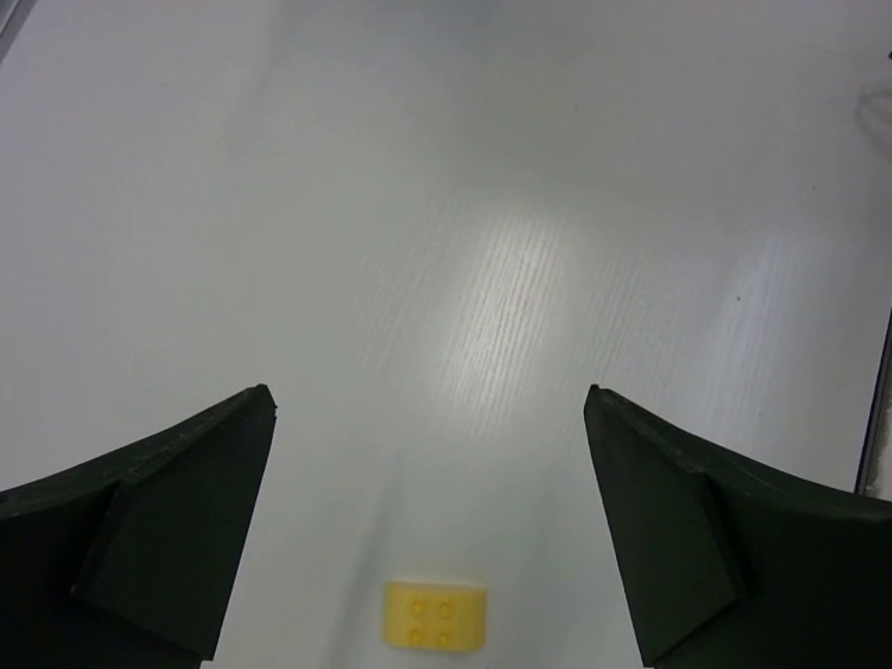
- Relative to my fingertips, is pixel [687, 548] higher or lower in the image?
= lower
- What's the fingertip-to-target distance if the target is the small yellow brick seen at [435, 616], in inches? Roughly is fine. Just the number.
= 9
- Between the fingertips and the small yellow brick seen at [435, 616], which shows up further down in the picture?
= the small yellow brick seen at [435, 616]
